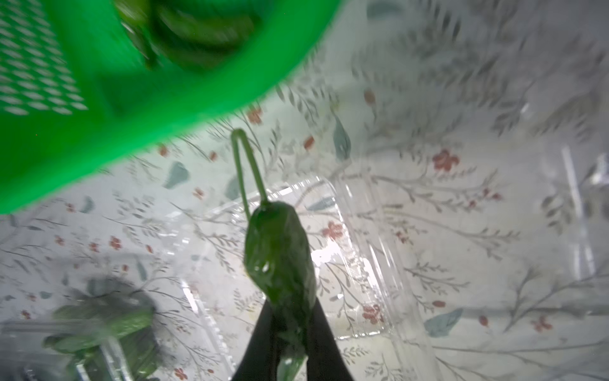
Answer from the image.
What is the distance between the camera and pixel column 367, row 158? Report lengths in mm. Approximately 156 mm
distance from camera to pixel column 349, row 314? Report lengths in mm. Approximately 186 mm
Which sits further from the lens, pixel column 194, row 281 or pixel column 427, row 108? Pixel column 194, row 281
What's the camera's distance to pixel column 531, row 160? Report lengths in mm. Approximately 132 mm
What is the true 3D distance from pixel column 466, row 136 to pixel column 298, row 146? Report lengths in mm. Approximately 112 mm
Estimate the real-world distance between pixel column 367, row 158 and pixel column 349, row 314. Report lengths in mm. Approximately 127 mm
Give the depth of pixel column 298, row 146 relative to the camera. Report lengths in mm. Approximately 166 mm
